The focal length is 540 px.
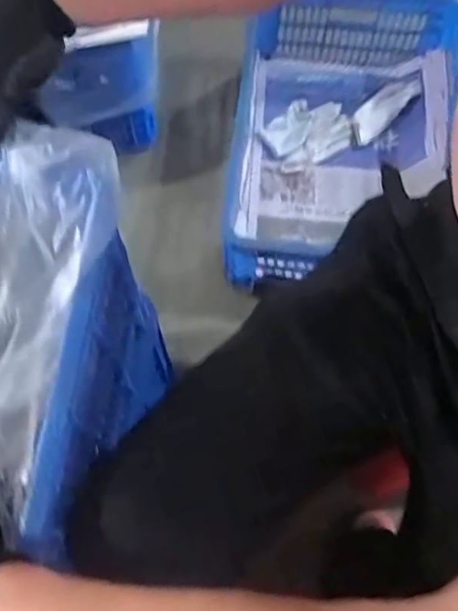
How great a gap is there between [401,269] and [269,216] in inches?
22.82

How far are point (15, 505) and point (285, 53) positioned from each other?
1.06 metres

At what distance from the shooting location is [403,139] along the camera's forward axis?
1076 millimetres

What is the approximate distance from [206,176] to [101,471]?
79.6 cm

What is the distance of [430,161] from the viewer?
1.03 meters

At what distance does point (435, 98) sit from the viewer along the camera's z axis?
104.0 centimetres

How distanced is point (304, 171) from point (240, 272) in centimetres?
27.4

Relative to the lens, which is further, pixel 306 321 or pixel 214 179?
pixel 214 179

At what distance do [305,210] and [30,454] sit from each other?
74.5 cm

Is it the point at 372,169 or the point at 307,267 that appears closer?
the point at 307,267

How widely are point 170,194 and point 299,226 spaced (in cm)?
26.4

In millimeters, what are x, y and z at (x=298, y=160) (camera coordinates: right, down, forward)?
(134, -281, 1053)

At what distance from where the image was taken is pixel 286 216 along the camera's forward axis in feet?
3.32

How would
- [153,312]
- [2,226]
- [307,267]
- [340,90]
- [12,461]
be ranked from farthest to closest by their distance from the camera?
[340,90] → [307,267] → [153,312] → [2,226] → [12,461]

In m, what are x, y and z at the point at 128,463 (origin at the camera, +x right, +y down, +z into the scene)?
(-0.076, 0.121, 0.409)

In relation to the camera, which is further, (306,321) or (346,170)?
(346,170)

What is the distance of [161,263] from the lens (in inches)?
39.00

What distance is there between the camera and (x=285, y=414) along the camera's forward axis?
17.01 inches

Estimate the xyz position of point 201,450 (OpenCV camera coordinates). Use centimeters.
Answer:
(-2.2, 11.4, 42.1)

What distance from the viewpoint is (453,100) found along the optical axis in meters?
0.99

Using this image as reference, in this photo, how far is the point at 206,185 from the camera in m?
1.09

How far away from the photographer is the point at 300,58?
3.800ft

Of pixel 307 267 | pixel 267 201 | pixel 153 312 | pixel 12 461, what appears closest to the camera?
pixel 12 461
